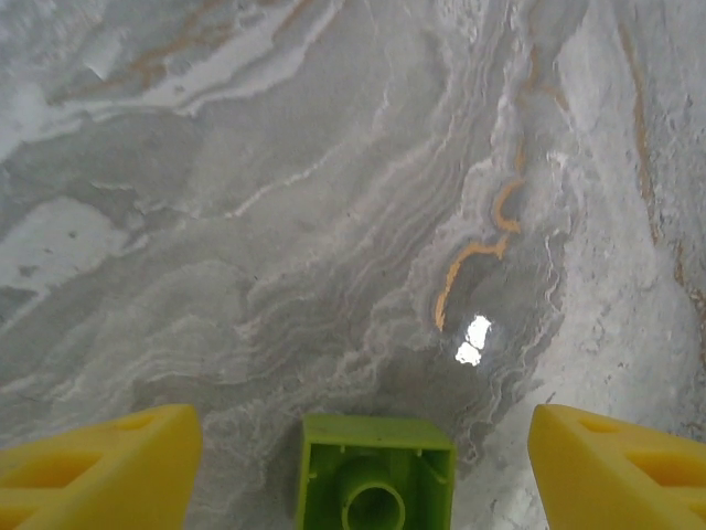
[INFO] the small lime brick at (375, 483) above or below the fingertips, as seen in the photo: below
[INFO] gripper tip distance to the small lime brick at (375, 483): 1.1 centimetres
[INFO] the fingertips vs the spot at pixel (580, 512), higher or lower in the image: higher
